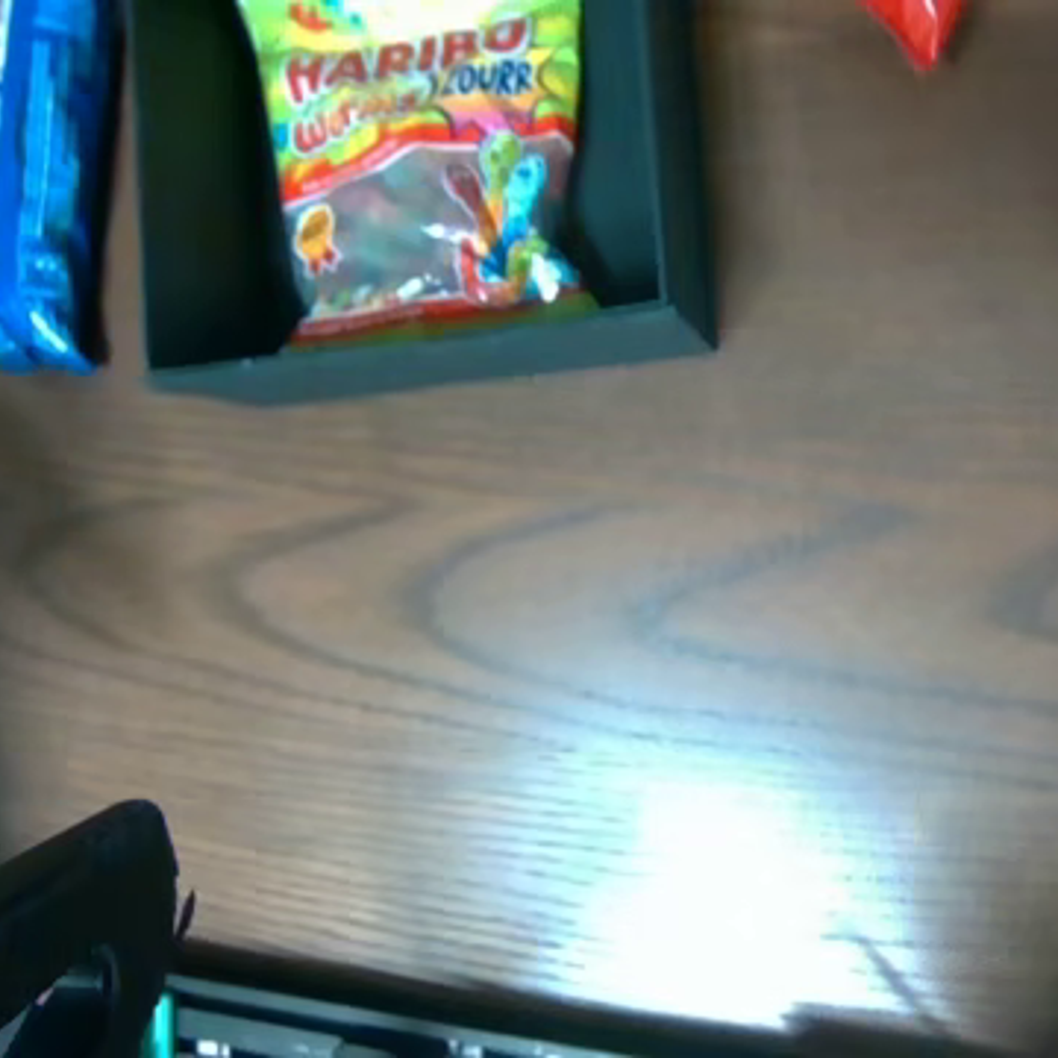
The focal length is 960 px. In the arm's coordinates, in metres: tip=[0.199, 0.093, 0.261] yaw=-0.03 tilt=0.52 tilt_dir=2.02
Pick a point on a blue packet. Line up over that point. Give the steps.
Blue packet: pixel (54, 157)
Where the gripper would land: (813, 639)
Offset right in the image ≈ -0.322 m
Offset up in the image ≈ 0.204 m
Image right, in the arm's axes = (cos(yaw), sin(yaw)) = (cos(-0.03), sin(-0.03)) = (1.000, -0.030)
Image up, in the arm's axes = (-sin(yaw), cos(yaw)) = (0.030, 1.000)
Move = offset right × image right + offset up × image up = -0.322 × (1.000, -0.030) + 0.204 × (0.030, 1.000) = (-0.316, 0.214) m
New position = tip + move = (0.199, 0.093) + (-0.316, 0.214) = (-0.117, 0.307) m
Length of the move = √((-0.316)² + 0.214²) = 0.382 m
Lined up to begin with (within 0.02 m)? 0.382 ≥ 0.02, so no
